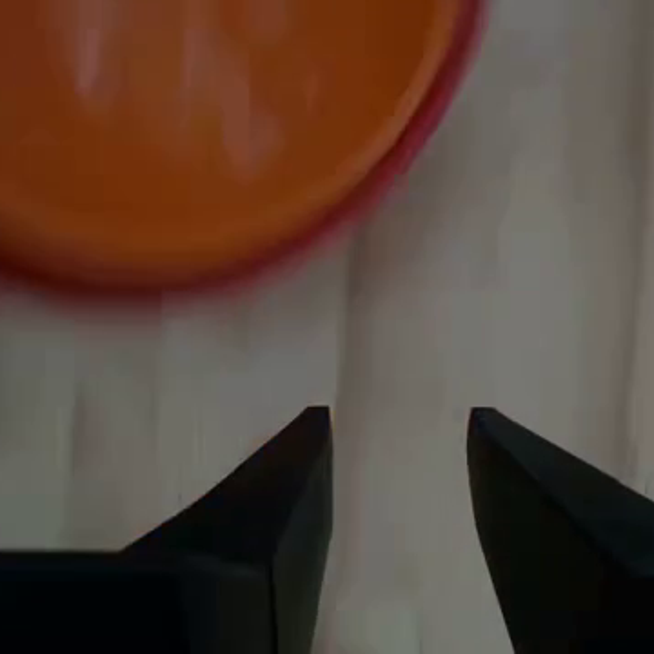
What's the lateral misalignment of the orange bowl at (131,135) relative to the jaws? About 93 mm to the left.
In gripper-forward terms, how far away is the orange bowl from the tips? 150 mm more.
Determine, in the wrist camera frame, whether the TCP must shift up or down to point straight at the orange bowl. Up.
